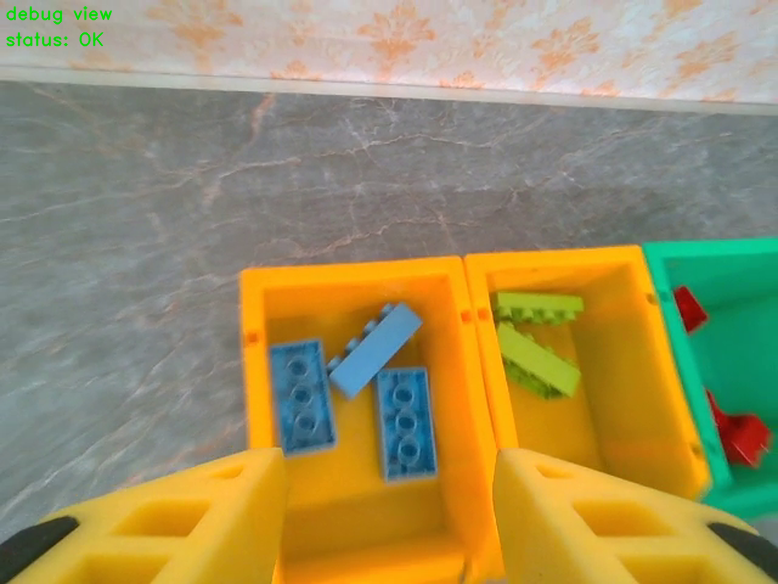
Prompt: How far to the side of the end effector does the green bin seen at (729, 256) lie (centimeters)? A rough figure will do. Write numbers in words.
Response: right by twenty-two centimetres

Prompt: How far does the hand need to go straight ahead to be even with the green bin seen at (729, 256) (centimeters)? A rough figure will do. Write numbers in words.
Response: twenty-three centimetres

